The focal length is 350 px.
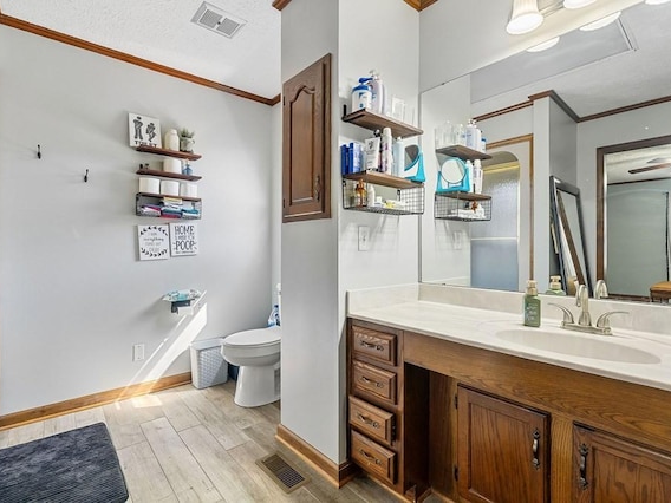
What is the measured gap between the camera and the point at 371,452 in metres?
1.67

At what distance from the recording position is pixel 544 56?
1720 millimetres

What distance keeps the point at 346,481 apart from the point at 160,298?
1942 mm

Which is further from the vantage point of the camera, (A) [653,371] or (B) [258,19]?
(B) [258,19]

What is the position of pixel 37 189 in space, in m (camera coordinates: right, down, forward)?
(-1.99, -0.41, 2.27)

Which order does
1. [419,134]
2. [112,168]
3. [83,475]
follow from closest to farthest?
1. [83,475]
2. [419,134]
3. [112,168]

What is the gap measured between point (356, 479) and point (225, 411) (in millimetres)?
1128

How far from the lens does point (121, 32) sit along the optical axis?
7.65 feet

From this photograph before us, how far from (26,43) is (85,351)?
2115 mm

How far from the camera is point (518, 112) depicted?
72.5 inches

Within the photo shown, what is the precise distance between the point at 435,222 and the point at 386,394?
1069 mm

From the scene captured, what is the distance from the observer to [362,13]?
6.08 ft

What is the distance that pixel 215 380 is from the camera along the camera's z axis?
2947 mm

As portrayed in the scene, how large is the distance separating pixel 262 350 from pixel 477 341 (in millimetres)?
1667

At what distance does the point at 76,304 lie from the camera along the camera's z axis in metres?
2.41

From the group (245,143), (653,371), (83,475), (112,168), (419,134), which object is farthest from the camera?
(245,143)

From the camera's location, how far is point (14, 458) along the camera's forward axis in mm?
1391

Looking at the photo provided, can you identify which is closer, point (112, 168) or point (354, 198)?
point (354, 198)

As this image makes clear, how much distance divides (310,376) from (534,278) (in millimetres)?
1253

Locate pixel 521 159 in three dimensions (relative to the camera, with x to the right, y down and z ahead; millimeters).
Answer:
(928, -458, 1814)

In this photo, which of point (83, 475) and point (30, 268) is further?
point (30, 268)

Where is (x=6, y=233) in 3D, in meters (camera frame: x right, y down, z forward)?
(-2.10, -0.12, 2.16)

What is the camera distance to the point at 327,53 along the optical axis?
5.92 ft
